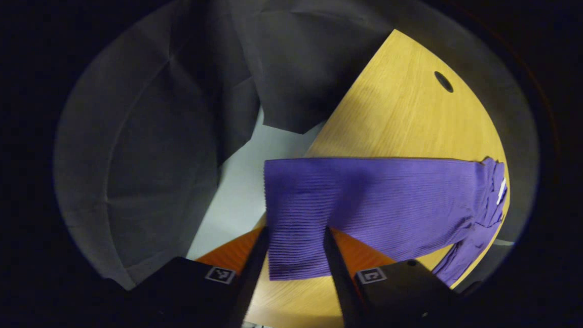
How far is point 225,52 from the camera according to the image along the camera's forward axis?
1.141 feet

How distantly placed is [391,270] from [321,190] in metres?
0.092

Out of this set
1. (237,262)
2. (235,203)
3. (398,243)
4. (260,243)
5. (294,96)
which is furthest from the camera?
(235,203)

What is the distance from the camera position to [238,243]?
103mm

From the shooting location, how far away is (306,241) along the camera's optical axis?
0.127 metres

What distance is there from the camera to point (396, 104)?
14.8 cm

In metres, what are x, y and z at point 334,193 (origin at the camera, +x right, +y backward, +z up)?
(0.037, -0.135, -0.029)

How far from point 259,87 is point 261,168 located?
476 millimetres

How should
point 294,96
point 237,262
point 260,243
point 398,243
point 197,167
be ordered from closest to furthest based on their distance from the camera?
point 237,262
point 260,243
point 398,243
point 197,167
point 294,96

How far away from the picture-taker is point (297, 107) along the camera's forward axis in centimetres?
64.4

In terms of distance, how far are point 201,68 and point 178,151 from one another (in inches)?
10.35

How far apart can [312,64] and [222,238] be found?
3.504ft

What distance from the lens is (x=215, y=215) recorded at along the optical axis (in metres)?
0.821

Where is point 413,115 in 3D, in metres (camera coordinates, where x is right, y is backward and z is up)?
(0.149, -0.149, 0.069)

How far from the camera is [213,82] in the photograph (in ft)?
1.303

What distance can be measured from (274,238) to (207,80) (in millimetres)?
479

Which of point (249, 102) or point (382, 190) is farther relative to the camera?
point (249, 102)

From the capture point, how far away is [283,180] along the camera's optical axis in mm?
134

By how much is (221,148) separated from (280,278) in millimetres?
628

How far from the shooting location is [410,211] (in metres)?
0.136

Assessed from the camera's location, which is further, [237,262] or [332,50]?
[332,50]

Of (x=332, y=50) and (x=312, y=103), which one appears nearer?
(x=332, y=50)

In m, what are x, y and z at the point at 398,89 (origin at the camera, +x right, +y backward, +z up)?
(0.133, -0.151, 0.108)
